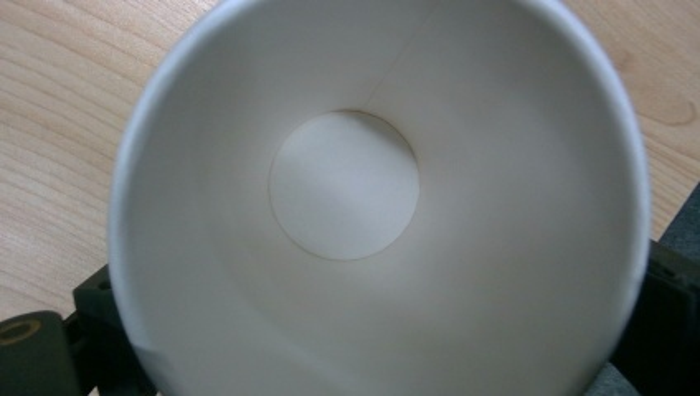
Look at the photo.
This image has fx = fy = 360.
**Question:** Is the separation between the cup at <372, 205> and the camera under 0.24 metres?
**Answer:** yes

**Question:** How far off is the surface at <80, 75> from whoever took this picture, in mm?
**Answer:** 133 millimetres

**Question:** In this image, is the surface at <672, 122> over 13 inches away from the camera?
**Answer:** no

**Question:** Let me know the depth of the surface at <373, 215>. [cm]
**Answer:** 14.0 centimetres

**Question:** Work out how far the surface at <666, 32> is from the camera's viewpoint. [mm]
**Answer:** 151 millimetres

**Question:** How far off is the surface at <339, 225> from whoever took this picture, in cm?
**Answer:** 13.9 centimetres

